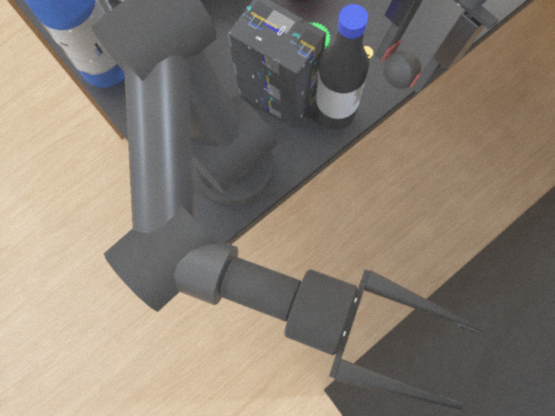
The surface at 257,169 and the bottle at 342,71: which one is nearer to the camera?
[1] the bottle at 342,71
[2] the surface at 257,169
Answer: [1] the bottle at 342,71
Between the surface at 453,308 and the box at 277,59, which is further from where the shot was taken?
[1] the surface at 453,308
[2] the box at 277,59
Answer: [1] the surface at 453,308
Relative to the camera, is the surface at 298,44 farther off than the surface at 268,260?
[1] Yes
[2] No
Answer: [2] No
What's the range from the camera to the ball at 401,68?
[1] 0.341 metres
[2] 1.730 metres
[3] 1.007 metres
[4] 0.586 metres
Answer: [4] 0.586 metres
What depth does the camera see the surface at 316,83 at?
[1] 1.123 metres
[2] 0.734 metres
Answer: [2] 0.734 metres
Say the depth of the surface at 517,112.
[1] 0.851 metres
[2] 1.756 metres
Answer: [2] 1.756 metres
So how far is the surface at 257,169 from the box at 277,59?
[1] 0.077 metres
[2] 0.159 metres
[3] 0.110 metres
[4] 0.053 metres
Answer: [2] 0.159 metres
